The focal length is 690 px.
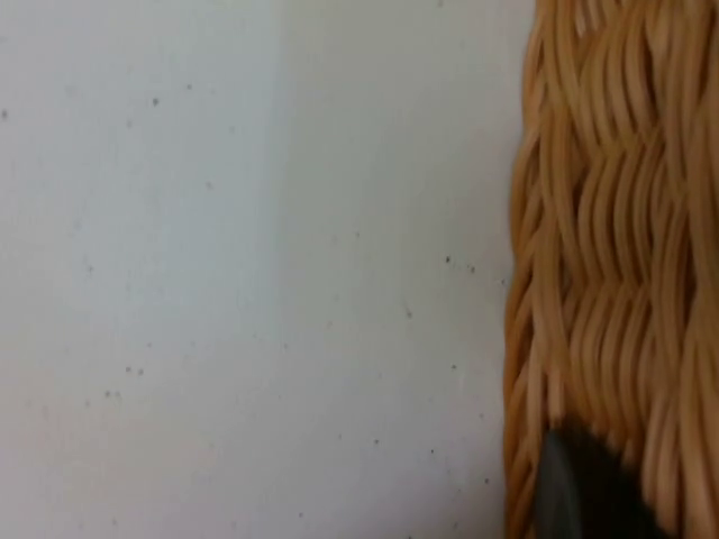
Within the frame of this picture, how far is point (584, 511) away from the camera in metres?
0.09

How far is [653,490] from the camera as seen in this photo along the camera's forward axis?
0.09 m

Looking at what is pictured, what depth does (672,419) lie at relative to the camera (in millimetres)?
91

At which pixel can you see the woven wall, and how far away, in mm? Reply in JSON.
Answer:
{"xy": [607, 248], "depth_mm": 105}
